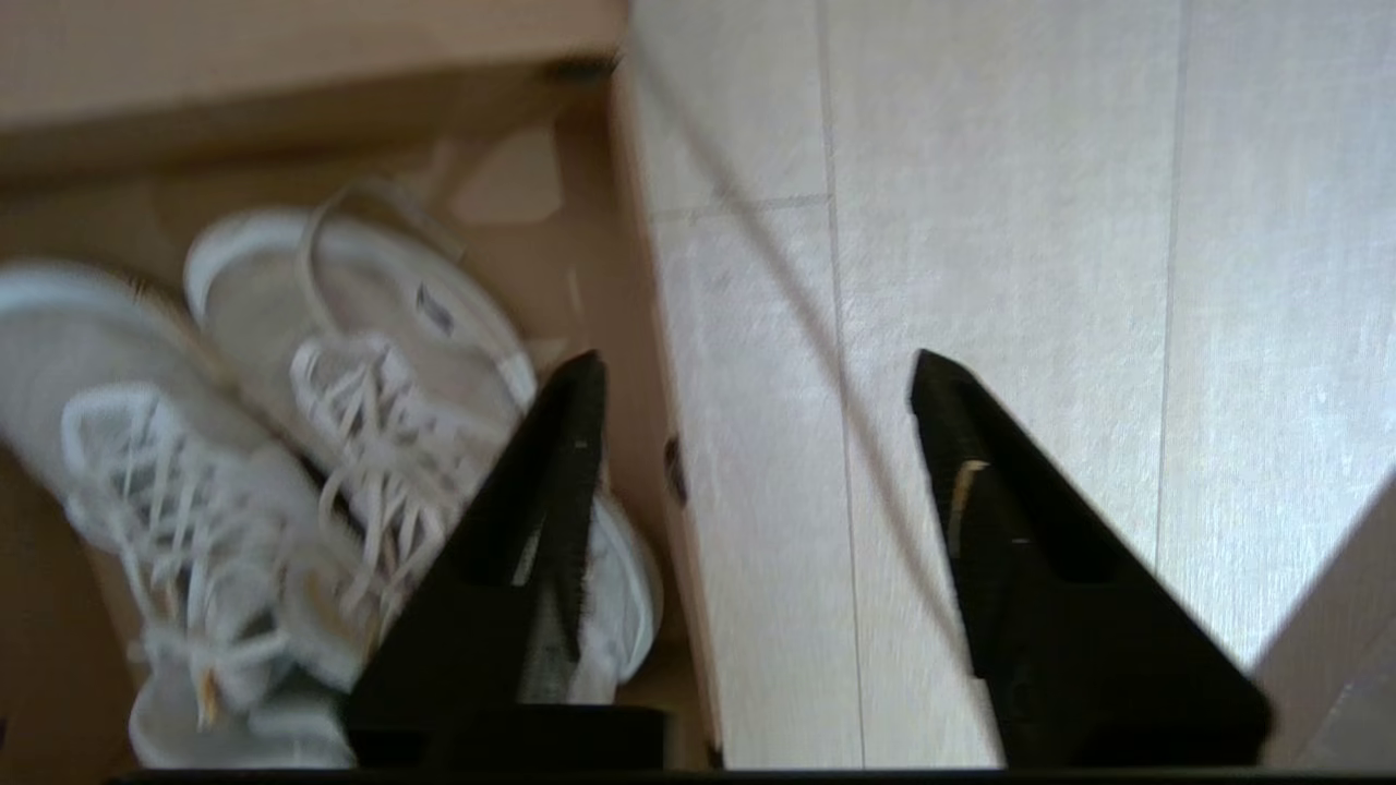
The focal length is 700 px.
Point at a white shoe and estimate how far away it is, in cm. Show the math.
Pixel: (371, 347)
Opposite edges: (286, 432), (507, 320)
Size in pixels = sqrt((507 - 286)**2 + (432 - 320)**2) = 248 px
Real size ~ 11.2 cm
Distance = focal length * real size / size in pixels = 700 * 11.2 / 248 = 31.6 cm
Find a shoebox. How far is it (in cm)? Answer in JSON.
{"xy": [201, 110], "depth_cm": 23.8}
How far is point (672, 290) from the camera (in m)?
0.379
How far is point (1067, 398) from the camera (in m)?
0.413
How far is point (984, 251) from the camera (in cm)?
39.0
